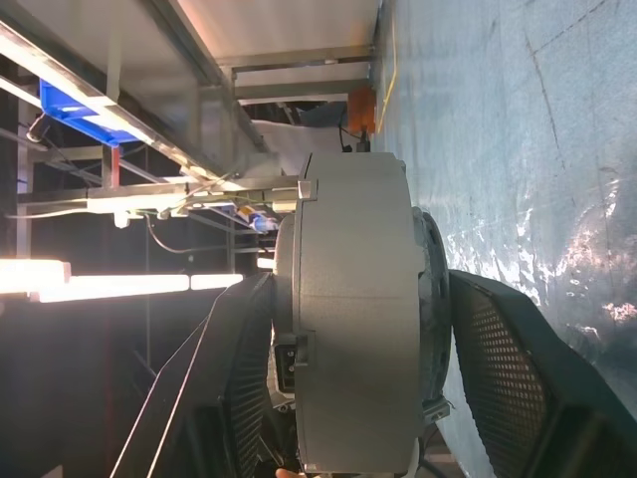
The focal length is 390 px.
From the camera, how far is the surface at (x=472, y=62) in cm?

The depth is 25.6 centimetres.

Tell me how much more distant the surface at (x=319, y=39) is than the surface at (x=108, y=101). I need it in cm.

37.4 centimetres behind.

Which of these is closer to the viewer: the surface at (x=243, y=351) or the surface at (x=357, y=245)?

It looks like the surface at (x=243, y=351) is nearer.

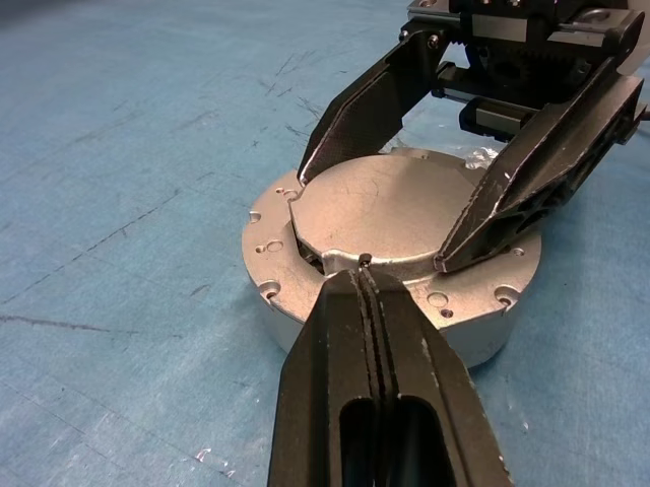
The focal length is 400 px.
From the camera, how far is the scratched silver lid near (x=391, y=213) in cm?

The depth is 12.2 centimetres.

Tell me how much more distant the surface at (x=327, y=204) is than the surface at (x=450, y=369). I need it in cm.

6.3 centimetres behind.

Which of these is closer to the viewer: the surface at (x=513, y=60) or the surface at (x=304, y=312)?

It looks like the surface at (x=304, y=312) is nearer.

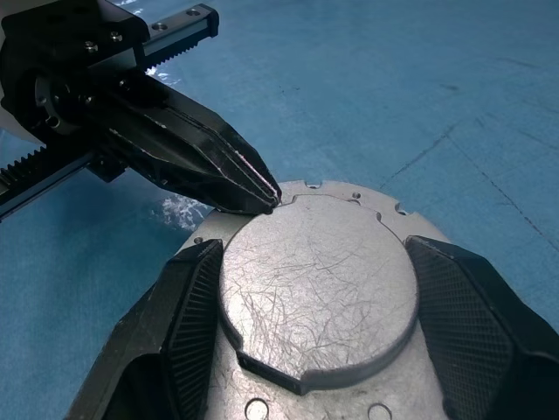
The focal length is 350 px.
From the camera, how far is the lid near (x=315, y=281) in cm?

The depth is 9.0 centimetres.

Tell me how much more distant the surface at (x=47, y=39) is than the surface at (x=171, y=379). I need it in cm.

4.0 centimetres behind.

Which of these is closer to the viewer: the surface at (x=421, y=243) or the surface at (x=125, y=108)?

It looks like the surface at (x=421, y=243) is nearer.

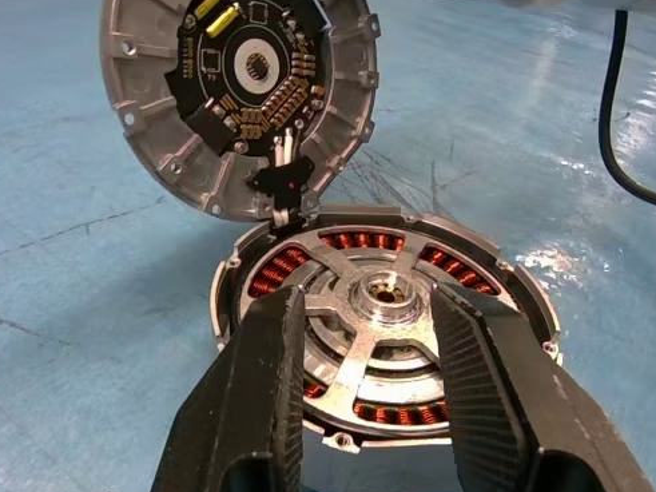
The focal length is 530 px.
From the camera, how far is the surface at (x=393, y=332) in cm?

The depth is 13.7 centimetres.

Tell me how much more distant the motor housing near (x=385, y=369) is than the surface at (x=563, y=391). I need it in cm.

6.4 centimetres behind.

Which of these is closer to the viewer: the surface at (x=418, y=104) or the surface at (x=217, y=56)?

It looks like the surface at (x=217, y=56) is nearer.

